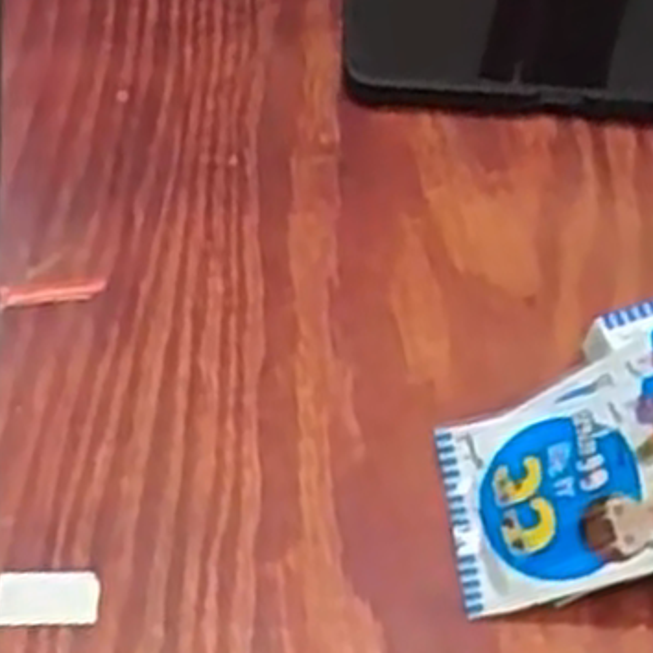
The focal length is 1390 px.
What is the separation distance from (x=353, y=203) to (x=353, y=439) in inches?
4.08

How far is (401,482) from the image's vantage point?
0.482 meters

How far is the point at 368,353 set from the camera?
514 mm

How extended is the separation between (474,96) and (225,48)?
0.358 ft

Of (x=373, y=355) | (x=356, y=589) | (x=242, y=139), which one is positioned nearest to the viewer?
(x=356, y=589)

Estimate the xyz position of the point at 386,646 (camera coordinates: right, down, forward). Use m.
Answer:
(0.018, 0.100, 0.450)

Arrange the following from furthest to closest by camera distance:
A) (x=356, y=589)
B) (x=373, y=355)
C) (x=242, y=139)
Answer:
1. (x=242, y=139)
2. (x=373, y=355)
3. (x=356, y=589)

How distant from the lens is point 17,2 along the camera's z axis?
62.3 cm

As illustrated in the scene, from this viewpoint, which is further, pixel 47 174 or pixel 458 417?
pixel 47 174

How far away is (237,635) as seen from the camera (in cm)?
45.0

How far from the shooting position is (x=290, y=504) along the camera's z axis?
47.4cm

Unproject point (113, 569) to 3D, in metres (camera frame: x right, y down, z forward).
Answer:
(-0.069, 0.078, 0.457)

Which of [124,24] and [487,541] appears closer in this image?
[487,541]

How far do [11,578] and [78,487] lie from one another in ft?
0.121

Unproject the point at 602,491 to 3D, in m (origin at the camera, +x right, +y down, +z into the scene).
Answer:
(0.087, 0.052, 0.454)

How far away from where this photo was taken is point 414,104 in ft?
1.903

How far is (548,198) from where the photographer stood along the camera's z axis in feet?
1.825

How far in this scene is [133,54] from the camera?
0.602m

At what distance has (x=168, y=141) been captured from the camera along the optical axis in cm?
56.4

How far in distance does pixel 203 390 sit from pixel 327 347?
49 mm

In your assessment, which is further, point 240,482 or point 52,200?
point 52,200

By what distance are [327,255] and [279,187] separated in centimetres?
3.8

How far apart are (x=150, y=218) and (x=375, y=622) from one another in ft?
0.591
